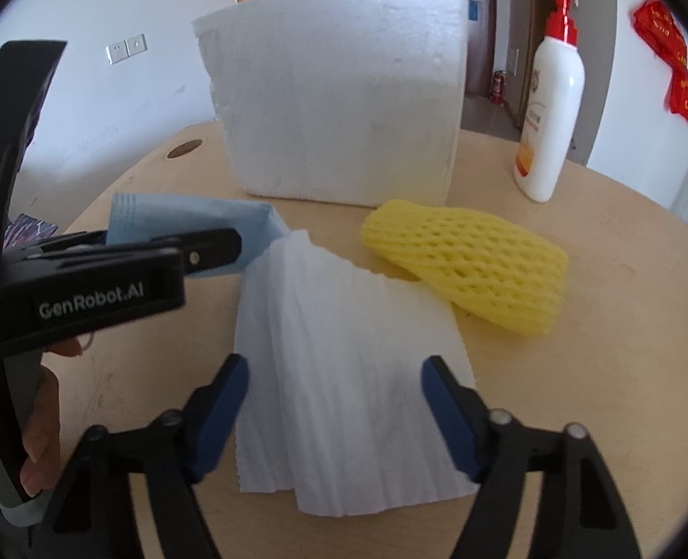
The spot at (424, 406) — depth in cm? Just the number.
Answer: 11.8
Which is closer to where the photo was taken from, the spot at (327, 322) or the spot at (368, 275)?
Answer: spot at (327, 322)
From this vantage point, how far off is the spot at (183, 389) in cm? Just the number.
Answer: 12.8
